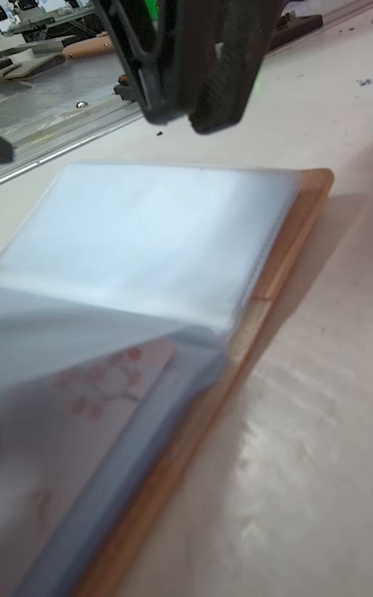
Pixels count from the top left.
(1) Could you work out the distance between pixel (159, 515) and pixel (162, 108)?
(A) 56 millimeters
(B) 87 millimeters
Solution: B
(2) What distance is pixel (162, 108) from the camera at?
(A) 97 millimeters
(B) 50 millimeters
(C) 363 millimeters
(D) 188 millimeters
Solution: A
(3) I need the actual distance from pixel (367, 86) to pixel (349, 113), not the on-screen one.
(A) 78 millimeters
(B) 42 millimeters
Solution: B
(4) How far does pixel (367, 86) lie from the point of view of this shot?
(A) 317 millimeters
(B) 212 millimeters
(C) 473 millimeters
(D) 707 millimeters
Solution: B
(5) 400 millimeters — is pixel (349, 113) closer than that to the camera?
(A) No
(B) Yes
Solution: B
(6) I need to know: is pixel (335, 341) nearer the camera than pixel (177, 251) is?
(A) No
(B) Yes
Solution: B
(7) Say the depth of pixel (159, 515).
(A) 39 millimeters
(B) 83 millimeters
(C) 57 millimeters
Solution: B
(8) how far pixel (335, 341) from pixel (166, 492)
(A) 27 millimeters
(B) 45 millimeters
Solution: B
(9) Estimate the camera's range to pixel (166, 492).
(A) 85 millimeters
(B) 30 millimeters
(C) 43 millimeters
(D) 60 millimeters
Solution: A
